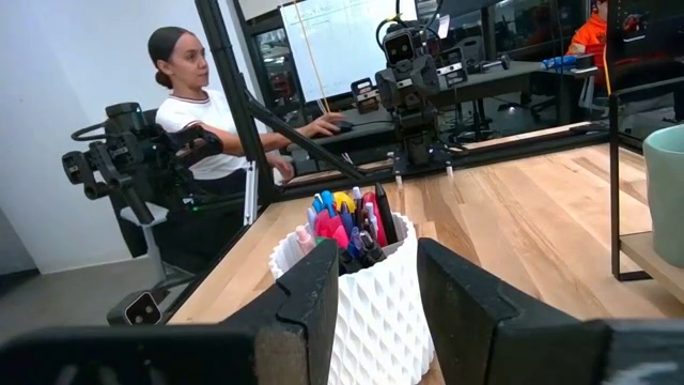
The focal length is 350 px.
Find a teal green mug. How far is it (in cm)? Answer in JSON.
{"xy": [658, 175], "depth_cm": 25.8}
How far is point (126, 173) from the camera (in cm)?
65.4
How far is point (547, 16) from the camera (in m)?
2.62
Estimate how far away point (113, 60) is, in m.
2.21
